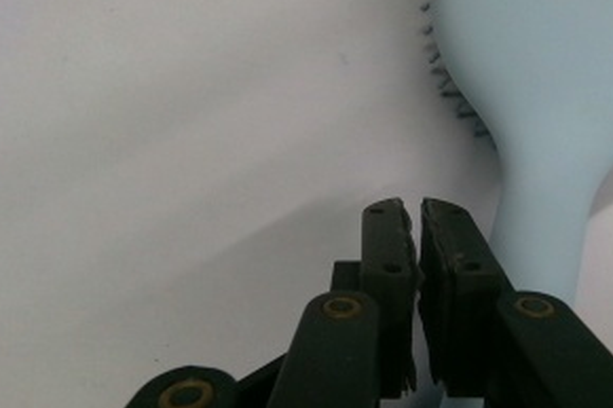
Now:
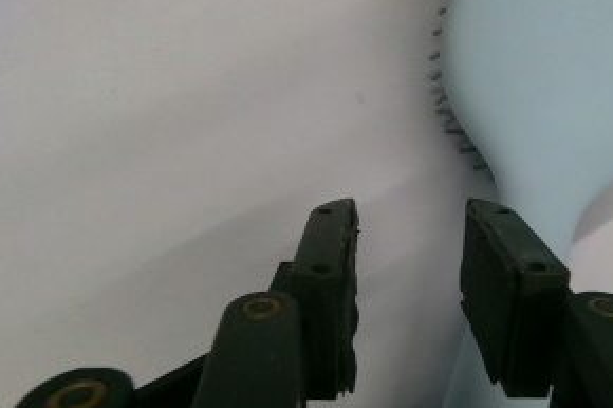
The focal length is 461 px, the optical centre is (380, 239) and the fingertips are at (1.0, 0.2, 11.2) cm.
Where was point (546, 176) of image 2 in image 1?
[557, 143]
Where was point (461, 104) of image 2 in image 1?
[460, 72]
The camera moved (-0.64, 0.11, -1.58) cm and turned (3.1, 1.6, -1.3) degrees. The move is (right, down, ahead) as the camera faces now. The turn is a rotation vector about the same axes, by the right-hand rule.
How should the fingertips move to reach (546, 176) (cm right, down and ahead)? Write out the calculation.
Match in image 1: (557, 143)
Lens distortion: small
Corrected for the turn = (557, 143) rotated by (-3.1, -1.6, 1.3) degrees = (543, 173)
Shift in x = 543 - 546 = -3 px, too small to triangulate
Depth by eye: about 11.8 cm
Right of the camera = (x - centre x) * depth / focal length = (546 - 380) * 11.8 / 461 = 4.2 cm
Down from the camera = (y - centre y) * depth / focal length = (176 - 239) * 11.8 / 461 = -1.6 cm
Offset = (right, down, depth) - fingertips = (4.2, -1.6, 11.8) - (1.0, 0.2, 11.2) = (3.2, -1.8, 0.6) cm
Between the fingers? maybe
